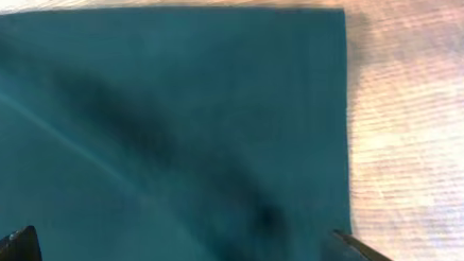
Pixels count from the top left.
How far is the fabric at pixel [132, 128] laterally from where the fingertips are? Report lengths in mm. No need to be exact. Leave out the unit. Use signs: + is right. -24
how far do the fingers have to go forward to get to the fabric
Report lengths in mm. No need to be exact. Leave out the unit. 65
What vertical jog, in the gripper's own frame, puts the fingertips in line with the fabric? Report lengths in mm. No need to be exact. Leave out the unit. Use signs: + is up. +4
